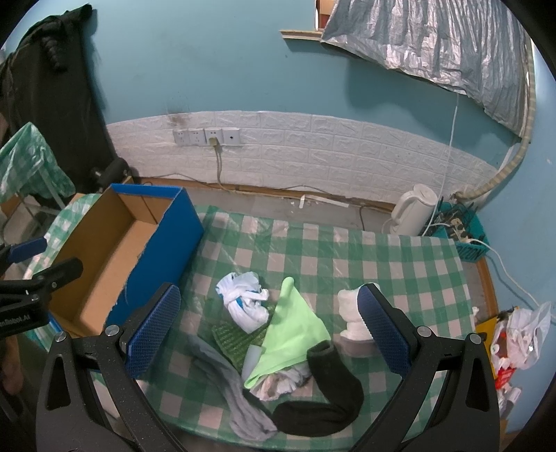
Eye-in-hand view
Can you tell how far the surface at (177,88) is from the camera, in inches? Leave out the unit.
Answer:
27.6
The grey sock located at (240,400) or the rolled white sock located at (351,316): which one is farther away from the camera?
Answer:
rolled white sock
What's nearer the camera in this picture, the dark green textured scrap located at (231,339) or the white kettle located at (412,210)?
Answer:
dark green textured scrap
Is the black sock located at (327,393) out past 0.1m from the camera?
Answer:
Yep.
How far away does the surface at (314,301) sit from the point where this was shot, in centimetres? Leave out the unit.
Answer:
33.7
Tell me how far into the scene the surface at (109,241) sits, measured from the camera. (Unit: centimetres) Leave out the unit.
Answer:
38.8
